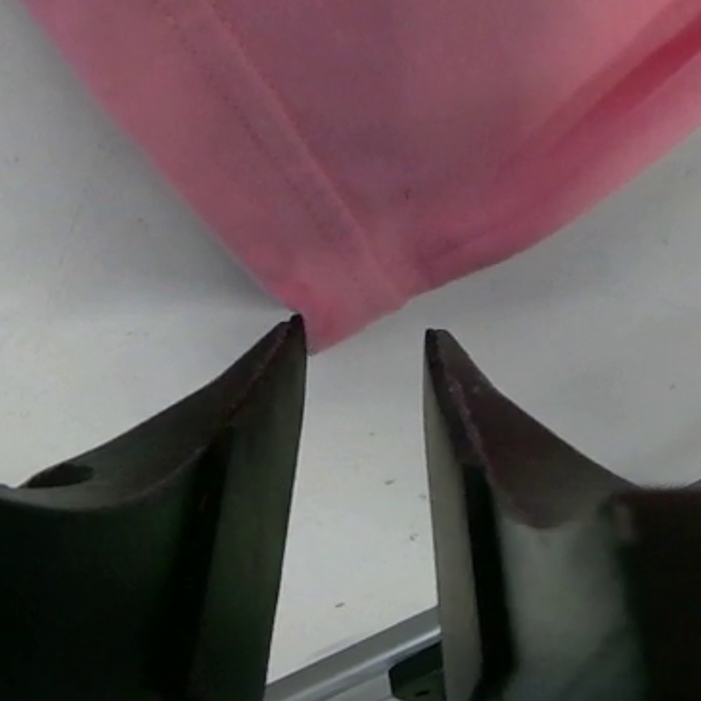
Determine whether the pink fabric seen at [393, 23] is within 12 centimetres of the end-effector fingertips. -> yes
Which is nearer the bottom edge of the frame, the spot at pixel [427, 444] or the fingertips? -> the spot at pixel [427, 444]
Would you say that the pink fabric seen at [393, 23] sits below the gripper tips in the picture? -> no
